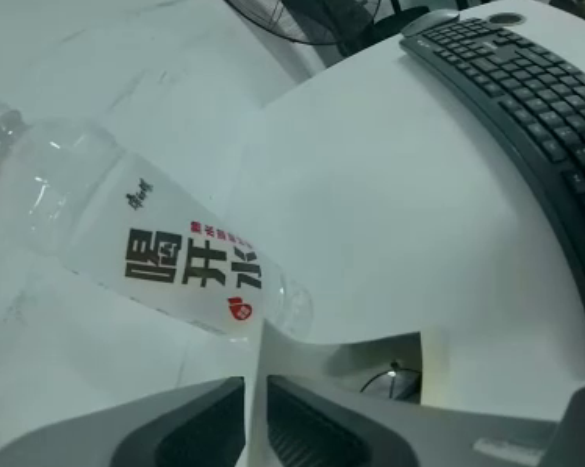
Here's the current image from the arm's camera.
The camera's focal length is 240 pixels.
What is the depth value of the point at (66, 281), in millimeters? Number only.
130
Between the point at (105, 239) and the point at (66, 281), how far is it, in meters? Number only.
0.135
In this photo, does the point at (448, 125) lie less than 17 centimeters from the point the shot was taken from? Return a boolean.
false
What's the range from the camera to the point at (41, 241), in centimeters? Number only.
12.0
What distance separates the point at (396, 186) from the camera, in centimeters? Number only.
23.2
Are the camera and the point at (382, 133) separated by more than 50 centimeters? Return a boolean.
false
